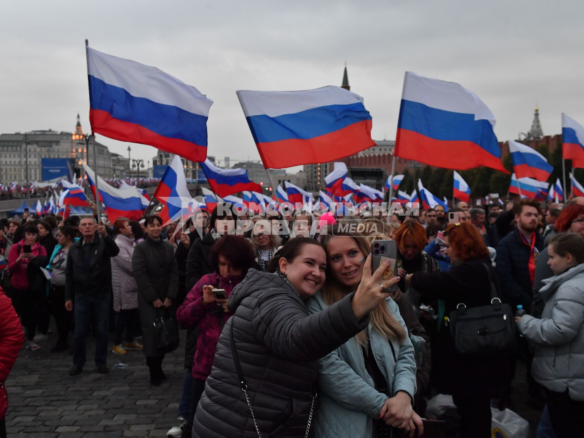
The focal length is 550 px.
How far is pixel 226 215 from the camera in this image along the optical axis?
5.71 metres

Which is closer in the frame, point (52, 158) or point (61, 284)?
point (61, 284)

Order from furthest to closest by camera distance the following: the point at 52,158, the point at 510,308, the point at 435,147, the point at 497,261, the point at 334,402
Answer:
the point at 52,158 > the point at 435,147 > the point at 497,261 > the point at 510,308 > the point at 334,402

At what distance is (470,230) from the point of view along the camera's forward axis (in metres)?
3.98

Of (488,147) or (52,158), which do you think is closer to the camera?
(488,147)

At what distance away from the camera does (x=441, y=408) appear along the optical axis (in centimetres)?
441

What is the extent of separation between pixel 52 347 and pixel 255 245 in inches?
148

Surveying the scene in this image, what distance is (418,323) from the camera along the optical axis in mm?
3209

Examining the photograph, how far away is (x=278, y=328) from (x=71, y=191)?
14040 mm

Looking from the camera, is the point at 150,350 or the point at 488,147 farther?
the point at 488,147

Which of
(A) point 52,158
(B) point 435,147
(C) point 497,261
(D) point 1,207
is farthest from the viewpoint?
(A) point 52,158

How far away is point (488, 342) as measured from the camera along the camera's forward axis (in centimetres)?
372

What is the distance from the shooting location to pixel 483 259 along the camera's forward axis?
401 centimetres

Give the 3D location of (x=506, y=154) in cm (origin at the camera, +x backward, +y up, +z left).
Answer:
(-5680, 664, -2193)

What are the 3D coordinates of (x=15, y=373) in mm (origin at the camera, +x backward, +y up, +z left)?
(-6545, -1832, 3281)

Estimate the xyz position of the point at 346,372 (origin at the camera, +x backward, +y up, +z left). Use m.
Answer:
(-2.29, -0.64, -0.22)

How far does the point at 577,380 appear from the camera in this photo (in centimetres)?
369

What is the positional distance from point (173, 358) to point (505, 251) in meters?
4.37

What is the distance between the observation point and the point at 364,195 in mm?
19818

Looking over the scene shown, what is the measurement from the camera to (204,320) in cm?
400

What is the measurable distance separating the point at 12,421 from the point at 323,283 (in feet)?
13.1

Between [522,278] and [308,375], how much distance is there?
3785 mm

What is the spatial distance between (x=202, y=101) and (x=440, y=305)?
4082 mm
